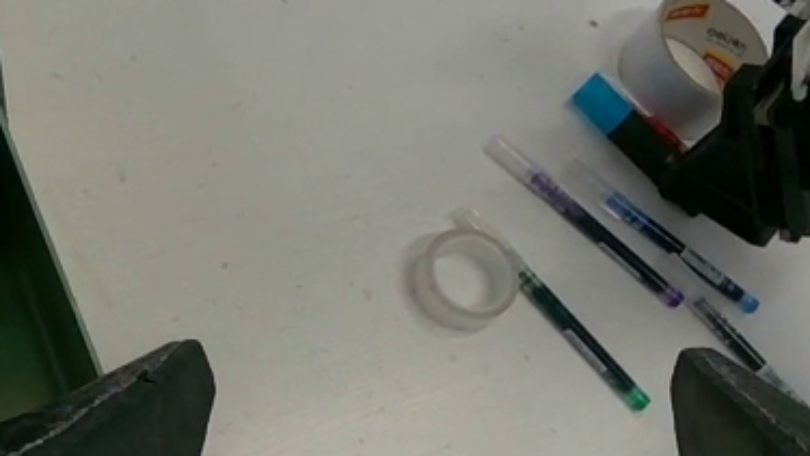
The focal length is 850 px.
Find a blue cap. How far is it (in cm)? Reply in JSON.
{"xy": [605, 109], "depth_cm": 50.9}
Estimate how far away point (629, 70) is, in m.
0.534
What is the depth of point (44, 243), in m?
0.176
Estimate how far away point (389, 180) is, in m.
0.449
